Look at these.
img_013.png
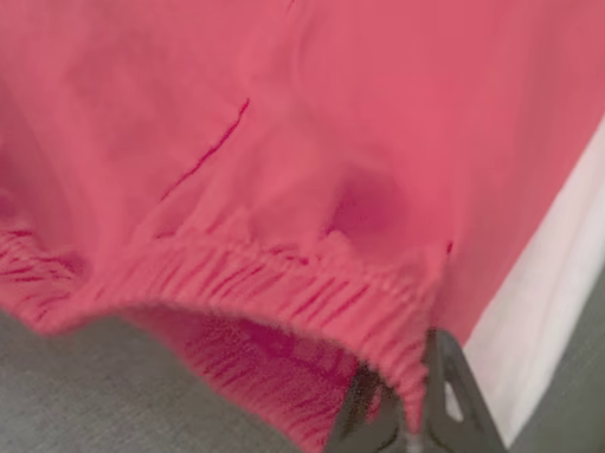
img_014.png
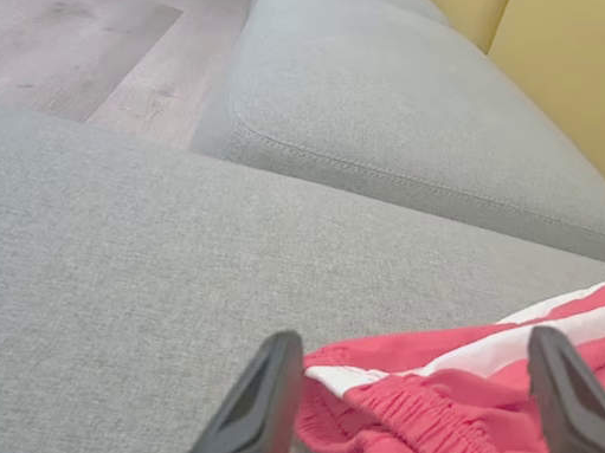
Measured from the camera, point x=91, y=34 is 70.9 in away.
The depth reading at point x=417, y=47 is 41.1 in.
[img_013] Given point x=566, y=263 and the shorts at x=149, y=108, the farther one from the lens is the shorts at x=149, y=108.
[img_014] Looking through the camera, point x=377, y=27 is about 42.9 in away.
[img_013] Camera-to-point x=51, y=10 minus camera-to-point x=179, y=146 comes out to 1.6 in.
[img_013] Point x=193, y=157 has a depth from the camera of 8.3 in.
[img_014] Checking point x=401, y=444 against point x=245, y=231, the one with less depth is point x=401, y=444.
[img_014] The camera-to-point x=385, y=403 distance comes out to 7.1 in.
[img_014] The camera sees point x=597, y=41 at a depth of 40.1 in.
